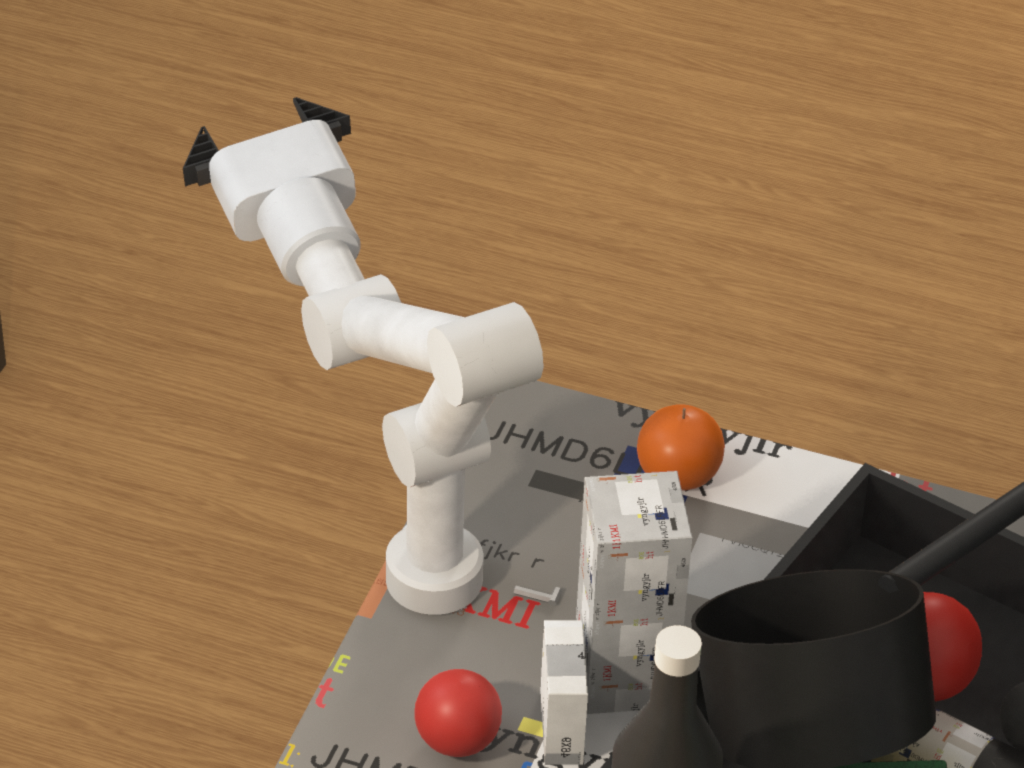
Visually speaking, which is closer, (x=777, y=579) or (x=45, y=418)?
(x=777, y=579)

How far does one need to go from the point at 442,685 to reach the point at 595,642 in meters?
0.12

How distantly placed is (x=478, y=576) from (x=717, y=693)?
307mm

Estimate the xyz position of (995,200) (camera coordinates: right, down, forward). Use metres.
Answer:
(0.633, -0.240, 4.015)

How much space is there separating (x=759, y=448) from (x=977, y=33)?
71.92 inches

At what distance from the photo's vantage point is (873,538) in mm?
2514

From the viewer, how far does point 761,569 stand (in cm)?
249.5

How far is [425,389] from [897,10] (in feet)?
3.39

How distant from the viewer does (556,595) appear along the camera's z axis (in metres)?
2.46

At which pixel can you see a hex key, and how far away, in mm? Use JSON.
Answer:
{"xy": [539, 595], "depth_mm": 2458}

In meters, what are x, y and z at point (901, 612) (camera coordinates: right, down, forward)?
(0.289, 0.169, 2.271)

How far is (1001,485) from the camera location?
362.3 centimetres

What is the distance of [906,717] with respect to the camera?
2.18 meters

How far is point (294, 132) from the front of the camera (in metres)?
2.50

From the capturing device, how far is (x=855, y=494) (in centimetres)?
246.5

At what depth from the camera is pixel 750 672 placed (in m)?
2.17

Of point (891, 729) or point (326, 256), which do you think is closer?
point (891, 729)

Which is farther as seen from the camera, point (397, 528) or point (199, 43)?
point (199, 43)

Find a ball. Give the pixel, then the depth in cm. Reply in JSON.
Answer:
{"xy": [458, 713], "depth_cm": 229.5}
